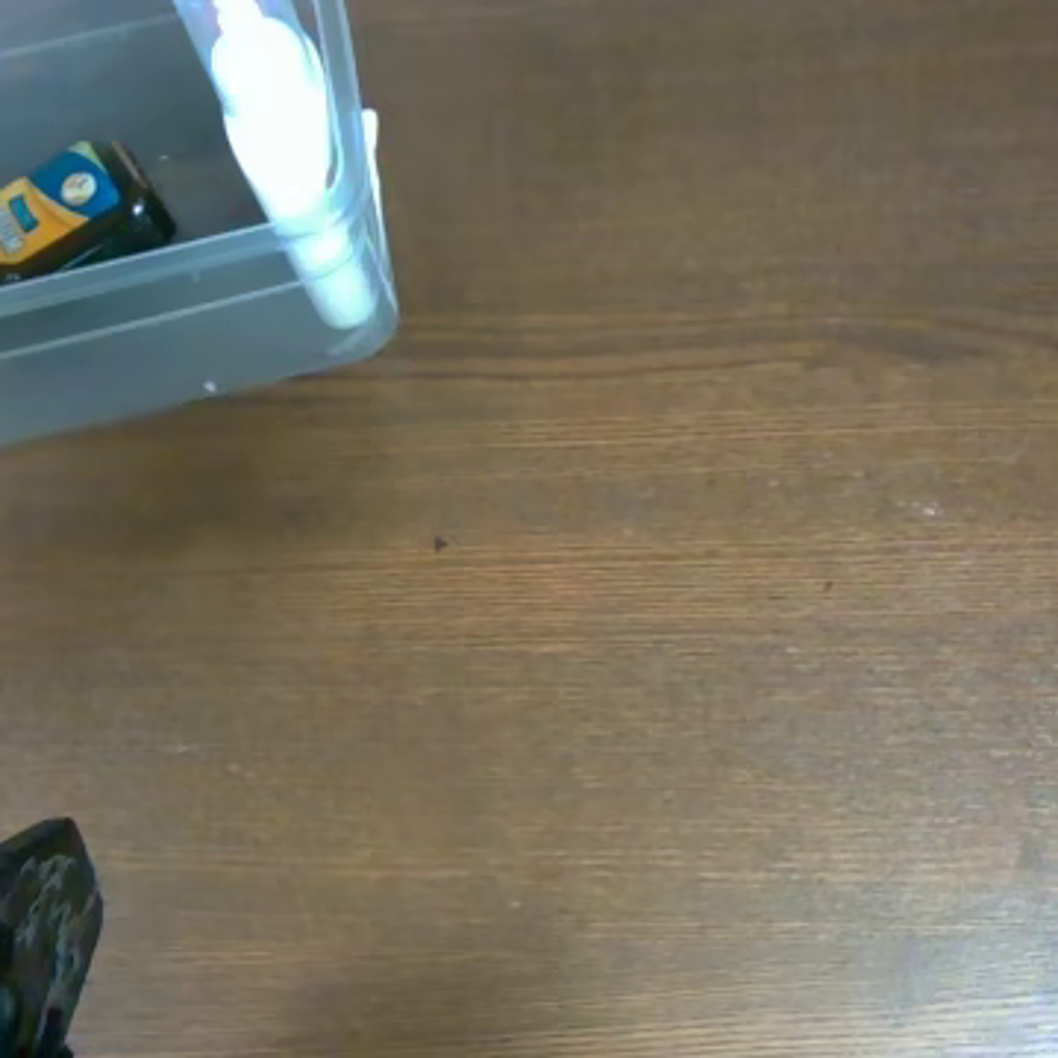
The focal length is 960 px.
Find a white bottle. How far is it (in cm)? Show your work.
Location: (260, 60)
Edge pixels: (244, 172), (334, 138)
Size in the image = √((334 - 244)² + (172 - 138)²) = 96 px
Actual size ≈ 2.9 cm
Distance from the camera = focal length × actual size / size in the image = 960 × 2.9 / 96 = 29.0 cm
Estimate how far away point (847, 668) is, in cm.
32.7
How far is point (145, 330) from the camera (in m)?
0.313
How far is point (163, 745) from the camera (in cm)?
33.9
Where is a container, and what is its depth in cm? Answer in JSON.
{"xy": [142, 333], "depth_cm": 31.5}
